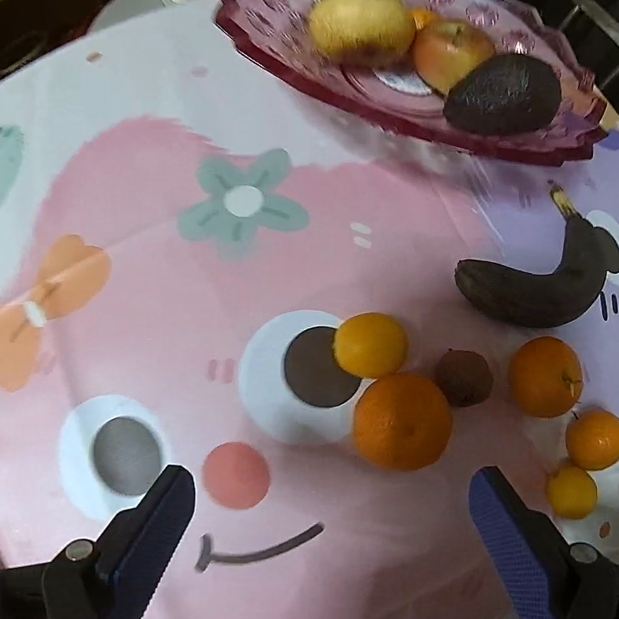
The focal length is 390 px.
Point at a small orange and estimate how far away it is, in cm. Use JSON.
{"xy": [401, 417], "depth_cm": 16.4}
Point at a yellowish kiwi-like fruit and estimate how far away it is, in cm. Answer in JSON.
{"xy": [387, 33], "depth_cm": 17.9}
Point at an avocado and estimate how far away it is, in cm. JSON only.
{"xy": [510, 94], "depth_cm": 16.7}
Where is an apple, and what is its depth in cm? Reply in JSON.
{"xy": [447, 51], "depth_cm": 18.6}
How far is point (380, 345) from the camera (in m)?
0.17
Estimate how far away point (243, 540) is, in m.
0.18
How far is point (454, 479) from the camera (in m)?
0.20
